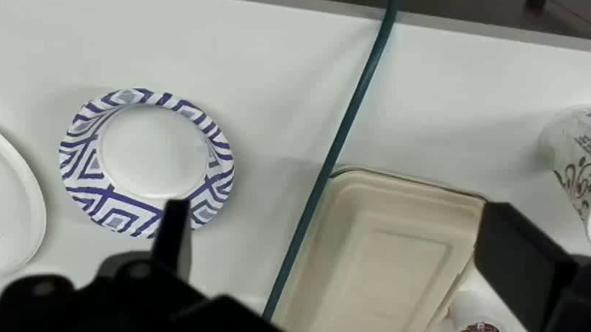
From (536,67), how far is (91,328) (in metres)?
0.437

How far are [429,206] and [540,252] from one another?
321 millimetres

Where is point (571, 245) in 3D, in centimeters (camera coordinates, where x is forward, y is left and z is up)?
(56.7, -27.1, -8.0)

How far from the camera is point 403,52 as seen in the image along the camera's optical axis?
44.5 centimetres

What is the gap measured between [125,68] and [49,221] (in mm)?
196

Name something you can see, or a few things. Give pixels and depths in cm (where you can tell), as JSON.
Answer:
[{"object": "tan tray", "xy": [389, 250], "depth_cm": 47.0}, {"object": "dark cable", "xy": [344, 120]}]

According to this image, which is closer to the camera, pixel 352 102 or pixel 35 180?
pixel 352 102

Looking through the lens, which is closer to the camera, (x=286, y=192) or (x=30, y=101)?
(x=30, y=101)

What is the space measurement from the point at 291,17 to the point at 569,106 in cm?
24.7

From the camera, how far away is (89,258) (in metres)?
0.557

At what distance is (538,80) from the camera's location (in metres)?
0.464

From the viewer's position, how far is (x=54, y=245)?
1.791 feet

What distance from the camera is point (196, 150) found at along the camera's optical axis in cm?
48.7

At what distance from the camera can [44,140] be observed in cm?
47.2

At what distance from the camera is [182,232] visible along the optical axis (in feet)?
0.436

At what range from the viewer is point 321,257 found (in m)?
0.482

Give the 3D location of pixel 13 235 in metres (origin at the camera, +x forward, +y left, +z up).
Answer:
(0.521, 0.291, -0.072)

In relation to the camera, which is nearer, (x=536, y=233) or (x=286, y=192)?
(x=536, y=233)
